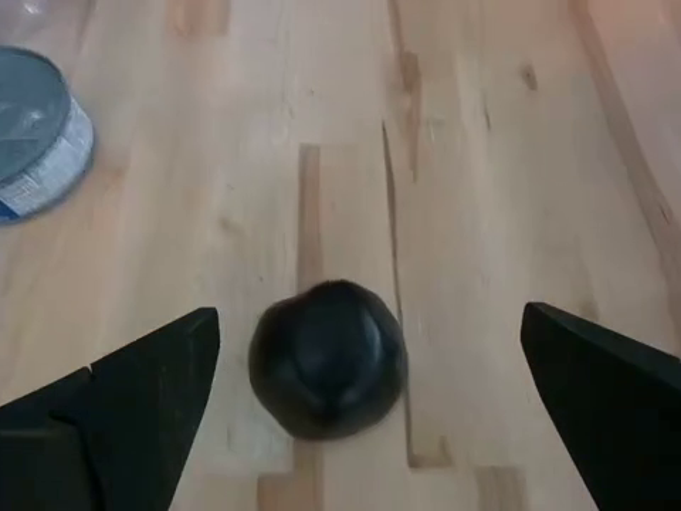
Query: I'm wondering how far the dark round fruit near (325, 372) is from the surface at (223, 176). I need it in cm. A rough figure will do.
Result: The distance is about 13 cm.
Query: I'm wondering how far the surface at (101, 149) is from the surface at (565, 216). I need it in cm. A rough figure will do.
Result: The distance is about 23 cm.
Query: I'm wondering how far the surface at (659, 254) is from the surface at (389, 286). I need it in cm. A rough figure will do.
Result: The distance is about 12 cm.
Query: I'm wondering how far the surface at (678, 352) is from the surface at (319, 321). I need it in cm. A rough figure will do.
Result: The distance is about 15 cm.
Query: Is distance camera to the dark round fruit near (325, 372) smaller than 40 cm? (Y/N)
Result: Y
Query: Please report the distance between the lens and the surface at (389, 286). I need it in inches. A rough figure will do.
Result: About 8 in from the camera.
